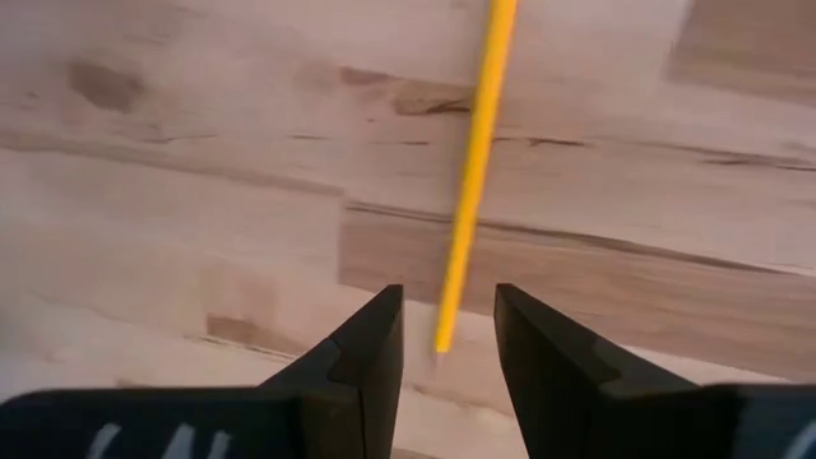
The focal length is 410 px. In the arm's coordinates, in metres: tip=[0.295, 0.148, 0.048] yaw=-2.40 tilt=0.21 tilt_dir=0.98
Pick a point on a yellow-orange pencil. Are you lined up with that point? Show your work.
Yellow-orange pencil: pixel (463, 221)
Going straight down, the gripper lands at: (473, 222)
Offset right in the image ≈ -0.004 m
Offset up in the image ≈ 0.001 m
Image right, in the arm's axes = (cos(yaw), sin(yaw)) = (cos(-2.40), sin(-2.40)) = (-0.737, -0.675)
Image up, in the arm's axes = (-sin(yaw), cos(yaw)) = (0.675, -0.737)
Move = offset right × image right + offset up × image up = -0.004 × (-0.737, -0.675) + 0.001 × (0.675, -0.737) = (0.004, 0.002) m
Goal = tip + move = (0.295, 0.148) + (0.004, 0.002) = (0.299, 0.150) m
Distance to move = √(0.004² + 0.002²) = 0.004 m
Lined up (within 0.02 m)? 0.004 < 0.02, so yes
